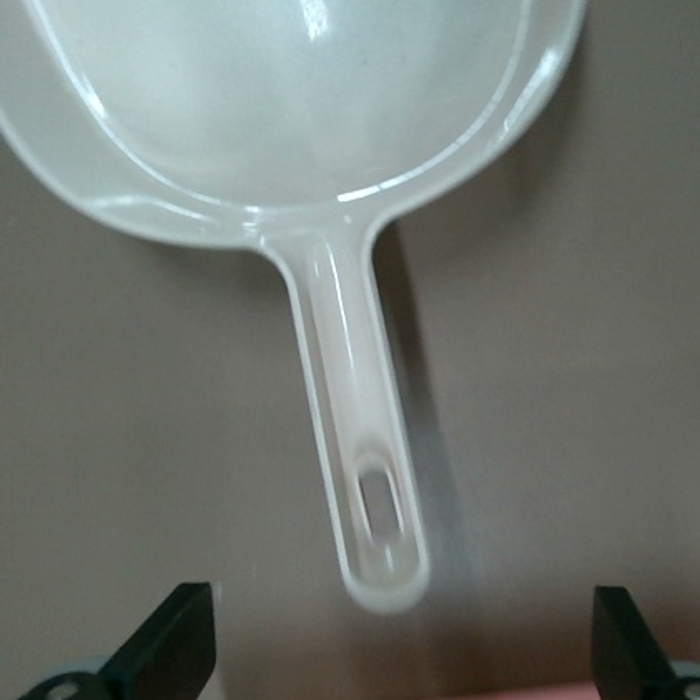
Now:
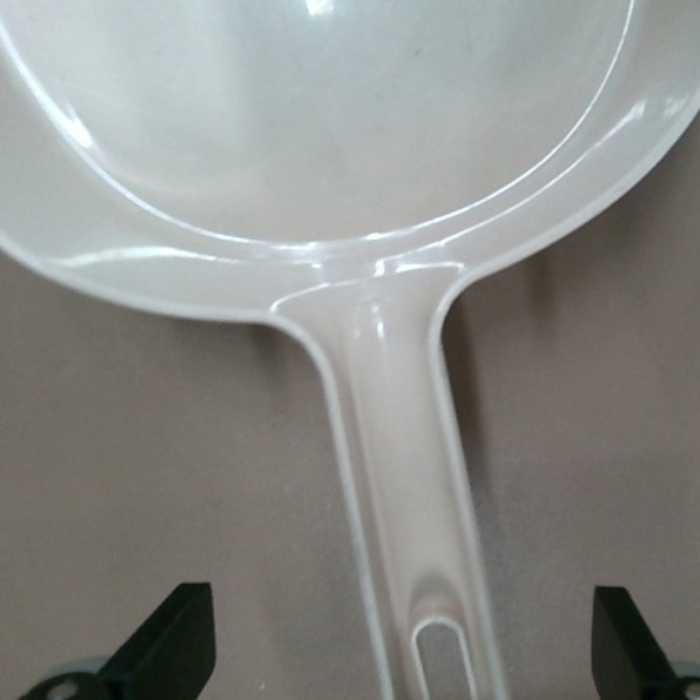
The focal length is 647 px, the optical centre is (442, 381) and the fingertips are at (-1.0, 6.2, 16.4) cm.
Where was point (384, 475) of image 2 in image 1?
[336, 362]
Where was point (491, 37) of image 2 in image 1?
[420, 50]
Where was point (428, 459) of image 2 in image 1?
[365, 349]
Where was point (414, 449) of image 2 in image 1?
[355, 342]
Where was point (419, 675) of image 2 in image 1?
[361, 508]
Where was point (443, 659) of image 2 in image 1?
[378, 495]
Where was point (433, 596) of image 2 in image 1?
[370, 450]
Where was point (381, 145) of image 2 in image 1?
[339, 131]
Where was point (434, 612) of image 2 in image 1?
[370, 460]
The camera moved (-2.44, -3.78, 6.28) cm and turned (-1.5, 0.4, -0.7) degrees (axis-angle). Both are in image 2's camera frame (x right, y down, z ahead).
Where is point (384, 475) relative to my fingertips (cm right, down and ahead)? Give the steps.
In image 1: (336, 362)
Lens distortion: small
Corrected for the turn = (336, 362) rotated by (1.5, -0.4, 0.7) degrees = (332, 344)
Parallax in y = 344 − 475 = -131 px
Pixels from centre = 344 − 381 = -37 px
Depth = (focal length × move down − pixels from centre × move ahead) / parallax = (647 × (-3.78) − (-37) × 6.28) / (-131) = (-2445.66 − (-232.36)) / (-131) = -2213.3 / (-131) = 16.9 cm
Right of the camera = (x − centre x) × depth / focal length = (384 − 442) × 16.9 / 647 = -1.5 cm
Down from the camera = (y − centre y) × depth / focal length = (475 − 381) × 16.9 / 647 = 2.5 cm
Offset = (right, down, depth) − fingertips = (-1.5, 2.5, 16.9) − (-1.0, 6.2, 16.4) = (-0.5, -3.7, 0.5) cm
Between the fingers? no
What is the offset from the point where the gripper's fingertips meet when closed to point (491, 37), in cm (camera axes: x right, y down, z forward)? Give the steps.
In image 1: (420, 50)
Lens distortion: small
Corrected for the turn = (420, 50) rotated by (1.5, -0.4, 0.7) degrees = (419, 28)
Parallax in x = 419 − 491 = -72 px
Pixels from centre = 419 − 442 = -23 px
Depth = (focal length × move right − pixels from centre × move ahead) / parallax = (647 × (-2.44) − (-23) × 6.28) / (-72) = (-1578.68 − (-144.44)) / (-72) = -1434.24 / (-72) = 19.9 cm
Right of the camera = (x − centre x) × depth / focal length = (491 − 442) × 19.9 / 647 = 1.5 cm
Down from the camera = (y − centre y) × depth / focal length = (37 − 381) × 19.9 / 647 = -10.6 cm
Offset = (right, down, depth) − fingertips = (1.5, -10.6, 19.9) − (-1.0, 6.2, 16.4) = (2.5, -16.8, 3.5) cm
Between the fingers? no
